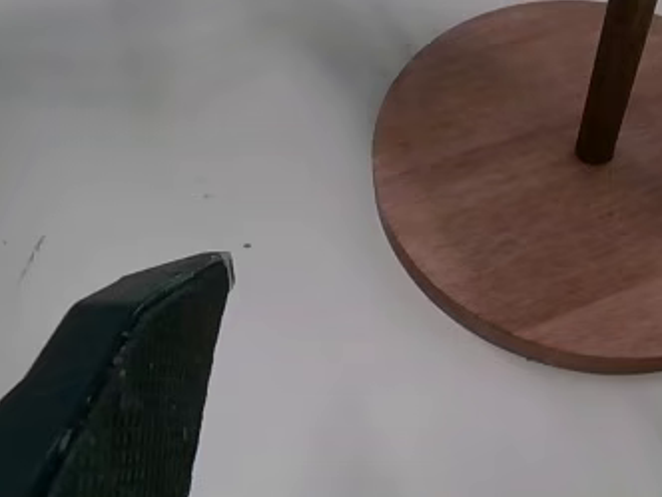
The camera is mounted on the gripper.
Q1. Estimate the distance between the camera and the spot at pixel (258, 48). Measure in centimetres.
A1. 28.5

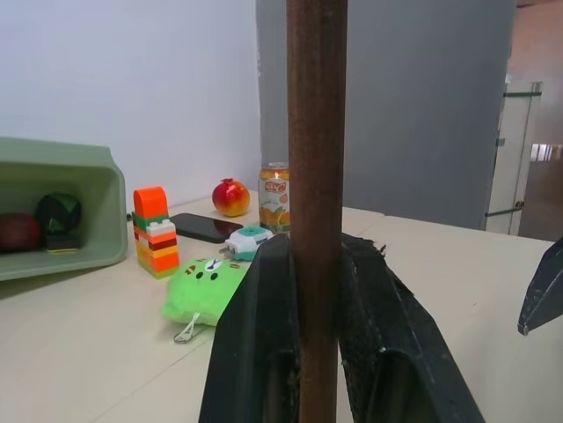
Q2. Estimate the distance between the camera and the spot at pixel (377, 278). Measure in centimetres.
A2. 7.2

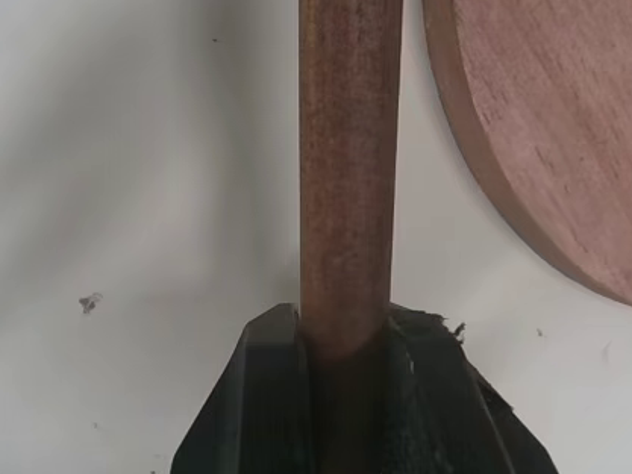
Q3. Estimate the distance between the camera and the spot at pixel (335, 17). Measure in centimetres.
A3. 7.3

